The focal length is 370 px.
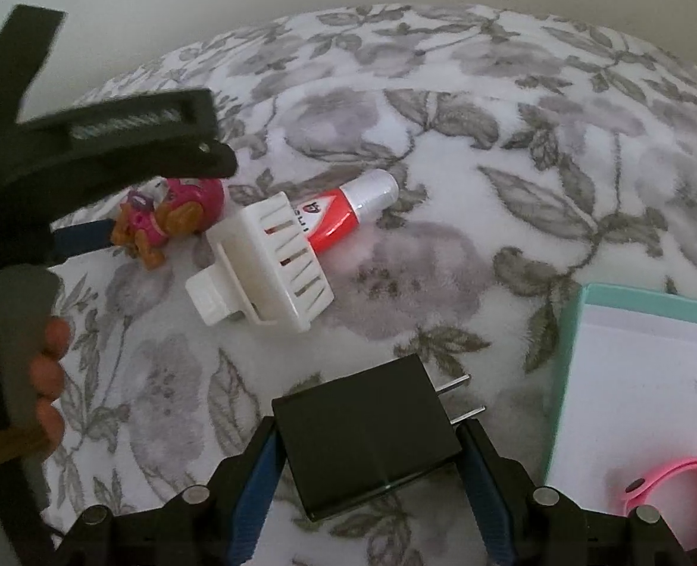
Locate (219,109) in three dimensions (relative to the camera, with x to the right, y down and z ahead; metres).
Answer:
(-0.105, -0.144, 0.265)

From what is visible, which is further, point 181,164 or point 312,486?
point 181,164

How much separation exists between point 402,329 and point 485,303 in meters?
0.035

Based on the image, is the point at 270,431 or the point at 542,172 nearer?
the point at 270,431

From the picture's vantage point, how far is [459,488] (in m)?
0.112

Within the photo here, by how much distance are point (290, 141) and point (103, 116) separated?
0.409 feet

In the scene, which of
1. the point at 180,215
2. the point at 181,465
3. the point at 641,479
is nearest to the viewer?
the point at 641,479

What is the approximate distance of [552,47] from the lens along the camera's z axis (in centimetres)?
19.9

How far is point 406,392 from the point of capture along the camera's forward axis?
10.7 cm

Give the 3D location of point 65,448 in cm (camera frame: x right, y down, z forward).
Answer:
(-19.1, 10.1, 17.0)

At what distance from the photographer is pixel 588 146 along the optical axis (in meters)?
0.145

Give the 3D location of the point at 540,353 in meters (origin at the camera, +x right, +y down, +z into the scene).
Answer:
(0.073, 0.025, 0.123)

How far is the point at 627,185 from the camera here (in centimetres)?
13.9

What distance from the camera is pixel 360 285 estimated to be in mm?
157

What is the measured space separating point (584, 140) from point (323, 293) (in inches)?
5.86

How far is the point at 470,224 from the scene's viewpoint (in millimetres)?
154

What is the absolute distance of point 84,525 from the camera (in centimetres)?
5.1

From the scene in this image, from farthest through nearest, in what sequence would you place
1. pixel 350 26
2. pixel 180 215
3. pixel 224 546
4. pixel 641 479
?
pixel 350 26, pixel 180 215, pixel 641 479, pixel 224 546

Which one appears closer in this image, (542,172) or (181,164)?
(181,164)

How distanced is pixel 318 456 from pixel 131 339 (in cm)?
15.0

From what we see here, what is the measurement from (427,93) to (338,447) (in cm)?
17.8

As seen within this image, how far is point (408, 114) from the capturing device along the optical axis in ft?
0.599

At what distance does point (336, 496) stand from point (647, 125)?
25.1 cm
